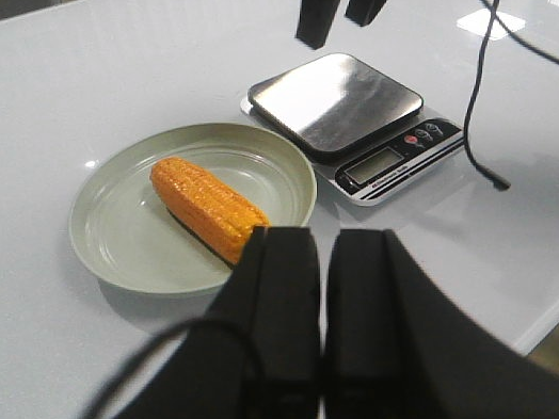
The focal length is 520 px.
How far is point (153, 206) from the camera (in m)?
0.455
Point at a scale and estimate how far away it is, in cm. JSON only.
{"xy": [367, 134], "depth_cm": 47.7}
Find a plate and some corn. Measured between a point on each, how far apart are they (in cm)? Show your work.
Plate: at (127, 239), depth: about 42.3 cm
Corn: at (218, 214), depth: about 39.3 cm
Difference across the image: about 8.2 cm
Depth difference = 42.3 - 39.3 = 3.0 cm
Straight-line distance = sqrt(difference across the image^2 + depth difference^2) = sqrt(8.2^2 + 3.0^2) = 8.7 cm
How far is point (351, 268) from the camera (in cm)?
9.9
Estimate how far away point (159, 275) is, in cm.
39.4
